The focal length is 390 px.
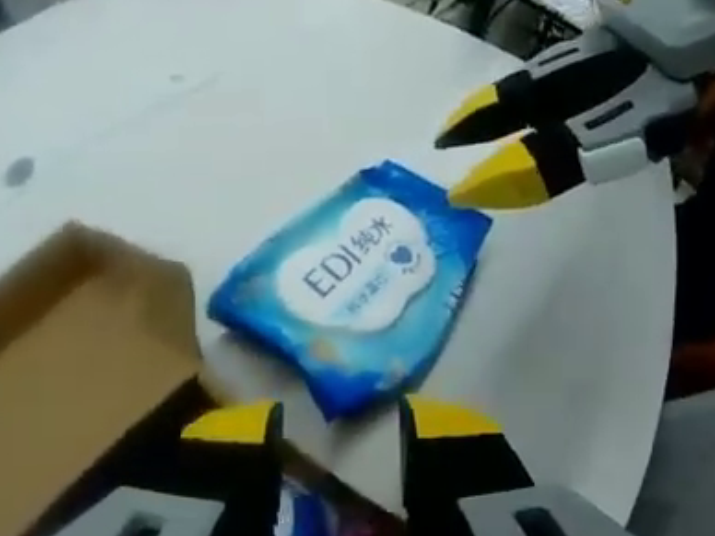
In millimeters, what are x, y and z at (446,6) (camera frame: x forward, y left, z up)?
(1842, -538, 1492)

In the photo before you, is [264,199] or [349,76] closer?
[264,199]

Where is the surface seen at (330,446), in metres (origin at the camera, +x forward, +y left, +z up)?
(0.210, 0.015, -0.104)

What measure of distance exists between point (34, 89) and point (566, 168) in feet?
1.921

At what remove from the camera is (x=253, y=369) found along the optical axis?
0.228 meters

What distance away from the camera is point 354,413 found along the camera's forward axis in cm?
22.3

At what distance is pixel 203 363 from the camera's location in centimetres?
13.5

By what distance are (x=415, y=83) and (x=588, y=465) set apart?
450mm

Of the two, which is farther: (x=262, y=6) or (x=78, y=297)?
(x=262, y=6)

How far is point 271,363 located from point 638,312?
33.0cm

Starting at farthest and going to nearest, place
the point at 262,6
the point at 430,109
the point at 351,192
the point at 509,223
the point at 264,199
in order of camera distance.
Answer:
the point at 262,6 > the point at 430,109 > the point at 509,223 > the point at 264,199 > the point at 351,192

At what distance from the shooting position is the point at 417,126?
1.291 feet

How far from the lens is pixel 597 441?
0.229m

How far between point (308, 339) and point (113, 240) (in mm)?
113

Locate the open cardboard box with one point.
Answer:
(15, 417)

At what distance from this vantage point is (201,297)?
0.247m

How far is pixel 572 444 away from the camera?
0.743 feet

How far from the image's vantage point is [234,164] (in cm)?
31.9
